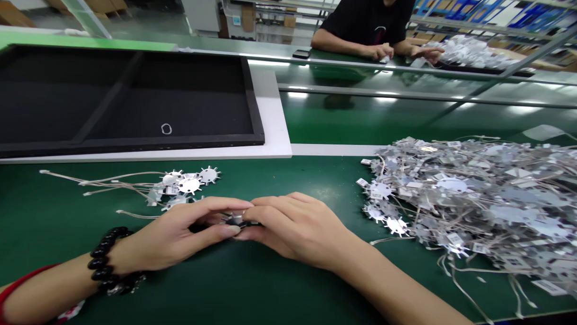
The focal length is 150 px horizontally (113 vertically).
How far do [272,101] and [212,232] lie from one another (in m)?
0.35

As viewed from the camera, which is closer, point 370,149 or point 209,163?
point 209,163

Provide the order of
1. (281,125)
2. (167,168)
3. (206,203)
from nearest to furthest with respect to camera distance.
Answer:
(206,203), (167,168), (281,125)

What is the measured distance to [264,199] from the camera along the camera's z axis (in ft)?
0.50

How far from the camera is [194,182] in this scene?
22.1 centimetres

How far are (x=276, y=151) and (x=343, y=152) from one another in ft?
0.48

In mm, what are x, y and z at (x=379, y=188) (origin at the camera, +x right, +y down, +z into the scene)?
(150, 58, 258)

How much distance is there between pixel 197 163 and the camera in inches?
9.62

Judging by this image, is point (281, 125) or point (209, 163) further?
point (281, 125)

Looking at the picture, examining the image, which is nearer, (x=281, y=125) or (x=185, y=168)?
(x=185, y=168)

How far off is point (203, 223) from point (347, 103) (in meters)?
1.37

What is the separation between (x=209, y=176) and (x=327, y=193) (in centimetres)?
20.1

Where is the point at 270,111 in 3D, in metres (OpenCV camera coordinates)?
(-0.041, -0.153, 0.329)

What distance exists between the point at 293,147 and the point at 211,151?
15.9 cm

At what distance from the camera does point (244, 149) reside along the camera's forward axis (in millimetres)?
266

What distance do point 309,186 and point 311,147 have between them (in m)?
0.11

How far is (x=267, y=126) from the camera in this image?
0.30 meters

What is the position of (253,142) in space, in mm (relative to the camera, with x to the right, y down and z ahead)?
(-62, -47, 255)

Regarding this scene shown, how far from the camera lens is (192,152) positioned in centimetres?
24.5

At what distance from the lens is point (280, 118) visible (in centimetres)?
32.5

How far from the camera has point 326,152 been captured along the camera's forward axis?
313mm

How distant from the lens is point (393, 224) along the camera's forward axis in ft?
0.78

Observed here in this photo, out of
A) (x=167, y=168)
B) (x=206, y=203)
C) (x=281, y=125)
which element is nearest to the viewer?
(x=206, y=203)
